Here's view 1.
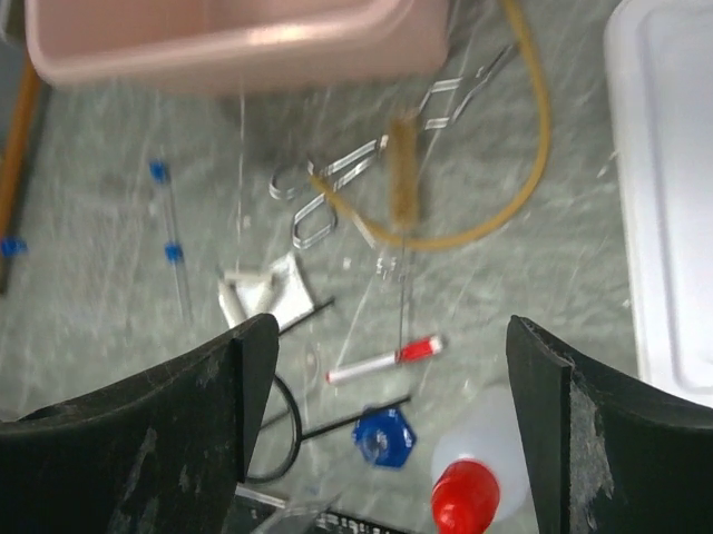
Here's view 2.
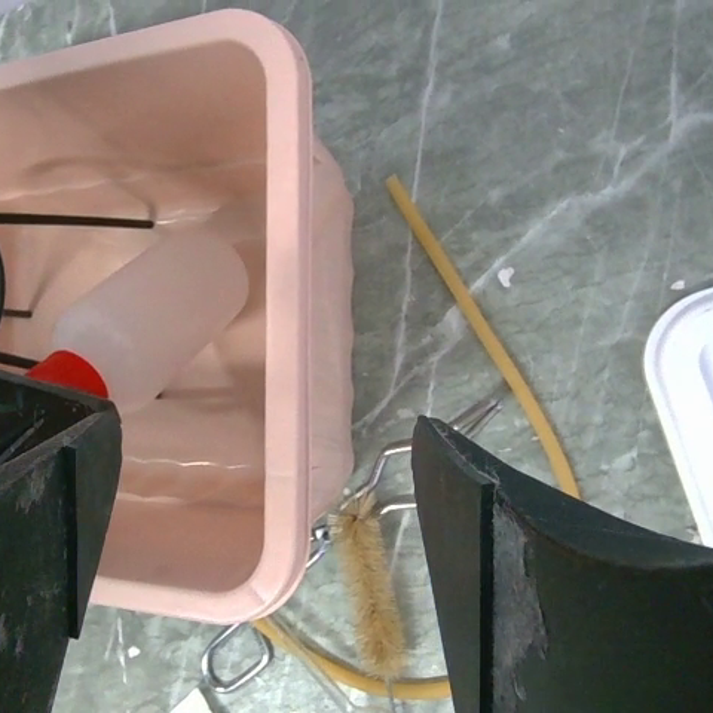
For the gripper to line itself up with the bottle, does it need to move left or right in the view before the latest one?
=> Right.
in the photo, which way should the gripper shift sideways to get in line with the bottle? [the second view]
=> Left.
